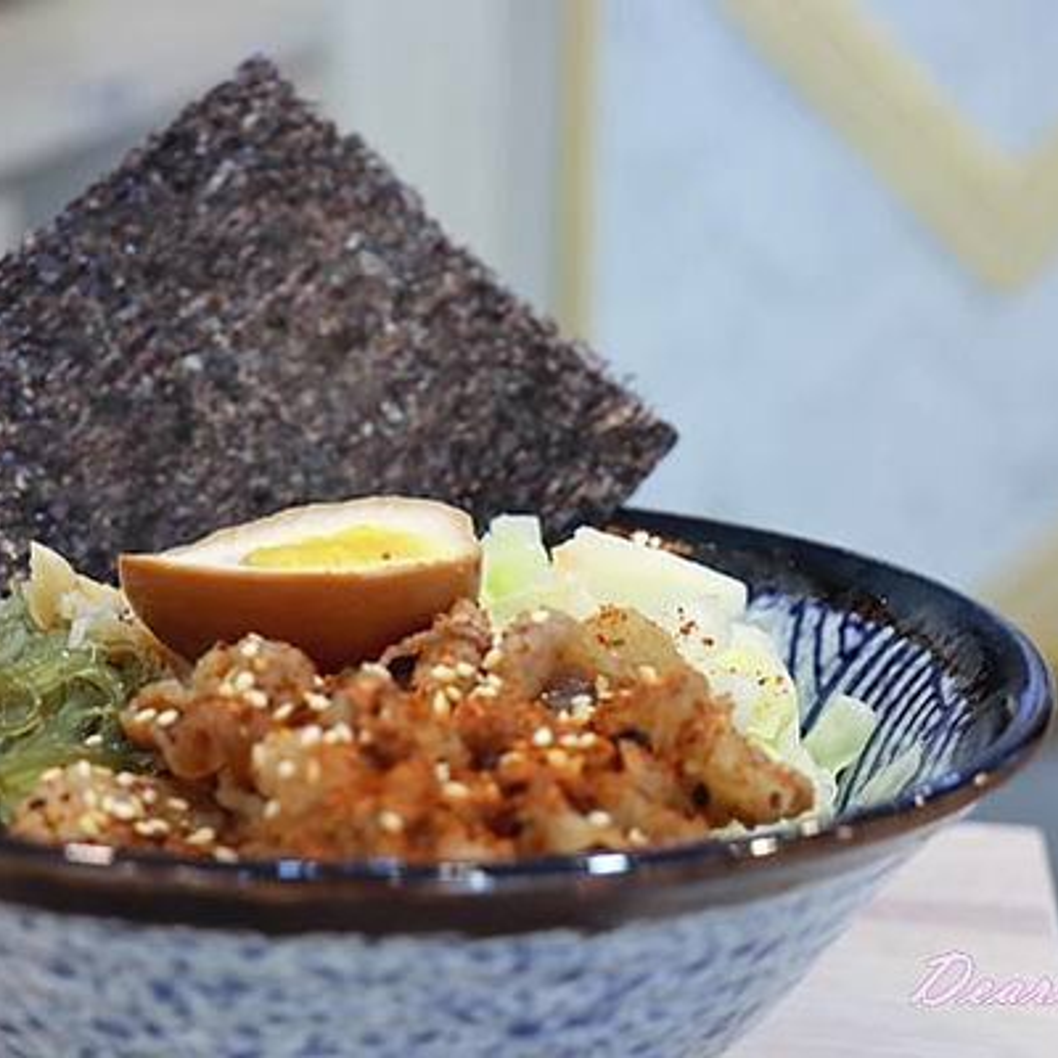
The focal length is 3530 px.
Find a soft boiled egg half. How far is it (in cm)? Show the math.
Pixel: (310, 577)
Edges: (130, 601), (480, 556)
Size in pixels = √((480 - 130)² + (601 - 556)²) = 353 px
True size ≈ 4.8 cm
Depth = focal length · true size / size in pixels = 3530 · 4.8 / 353 = 48.0 cm
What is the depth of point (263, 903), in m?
0.39
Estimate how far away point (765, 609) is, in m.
0.53
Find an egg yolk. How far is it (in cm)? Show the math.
Pixel: (345, 551)
Edges: (242, 559), (440, 548)
Size in pixels = √((440 - 242)² + (559 - 548)²) = 198 px
True size ≈ 2.9 cm
Depth = focal length · true size / size in pixels = 3530 · 2.9 / 198 = 51.7 cm
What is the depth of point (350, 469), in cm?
56.6
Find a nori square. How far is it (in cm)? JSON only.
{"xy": [228, 361], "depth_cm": 56.4}
